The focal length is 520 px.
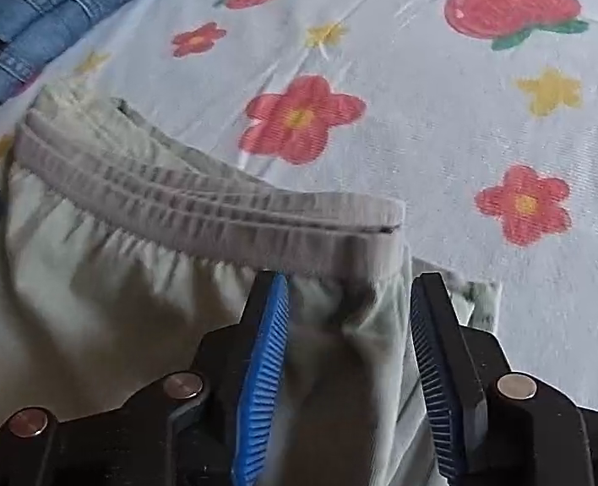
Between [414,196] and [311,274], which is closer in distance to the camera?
[311,274]

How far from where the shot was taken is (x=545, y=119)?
0.749ft

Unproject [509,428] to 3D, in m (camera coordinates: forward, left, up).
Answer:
(0.077, -0.032, -0.031)

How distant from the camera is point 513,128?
229 millimetres

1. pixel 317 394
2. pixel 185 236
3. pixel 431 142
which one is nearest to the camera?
pixel 317 394

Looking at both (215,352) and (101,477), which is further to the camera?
(215,352)

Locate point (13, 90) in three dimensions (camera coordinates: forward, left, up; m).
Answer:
(0.311, 0.193, 0.094)

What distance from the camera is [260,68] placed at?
283 mm

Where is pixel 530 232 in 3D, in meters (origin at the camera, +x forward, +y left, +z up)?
(0.191, -0.087, 0.002)

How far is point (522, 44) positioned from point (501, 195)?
0.12 m

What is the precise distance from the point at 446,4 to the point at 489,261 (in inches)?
7.59

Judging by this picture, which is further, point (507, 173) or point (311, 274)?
point (507, 173)

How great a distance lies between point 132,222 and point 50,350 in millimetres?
58

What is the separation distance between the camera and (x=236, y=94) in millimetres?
273

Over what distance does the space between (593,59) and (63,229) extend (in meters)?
0.27

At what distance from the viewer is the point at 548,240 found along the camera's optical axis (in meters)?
0.19

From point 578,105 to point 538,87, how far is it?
23mm

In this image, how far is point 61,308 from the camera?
18.6cm

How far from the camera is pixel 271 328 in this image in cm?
10.5

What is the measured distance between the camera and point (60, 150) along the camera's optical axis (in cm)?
21.3

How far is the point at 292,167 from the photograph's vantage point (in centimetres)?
23.2

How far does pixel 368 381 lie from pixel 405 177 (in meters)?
0.10

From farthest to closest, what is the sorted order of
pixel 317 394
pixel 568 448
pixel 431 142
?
pixel 431 142 > pixel 317 394 > pixel 568 448
